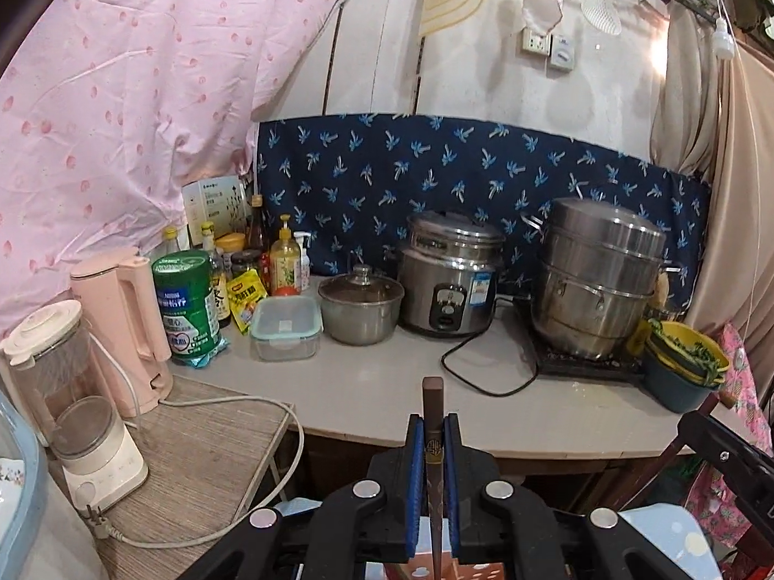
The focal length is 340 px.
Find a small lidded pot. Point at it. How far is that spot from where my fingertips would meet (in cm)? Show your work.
Where the fingertips would meet: at (433, 423), depth: about 13.1 cm
Small lidded pot: at (361, 303), depth: about 66.1 cm
Forward = object depth - fingertip depth = 66.1 - 13.1 = 53.0 cm
Right of the fingertips: about -14.4 cm
Down from the fingertips: about -9.7 cm
Straight-line distance = sqrt(forward^2 + right^2 + down^2) = sqrt(53.0^2 + (-14.4)^2 + (-9.7)^2) = 55.8 cm
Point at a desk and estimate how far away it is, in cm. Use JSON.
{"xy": [377, 391], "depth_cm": 59.0}
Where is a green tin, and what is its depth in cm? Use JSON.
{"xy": [185, 303], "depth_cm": 48.4}
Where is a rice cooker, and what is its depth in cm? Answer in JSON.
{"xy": [451, 275], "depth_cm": 69.4}
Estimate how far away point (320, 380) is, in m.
0.592
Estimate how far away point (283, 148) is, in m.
0.820
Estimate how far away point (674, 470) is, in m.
0.760
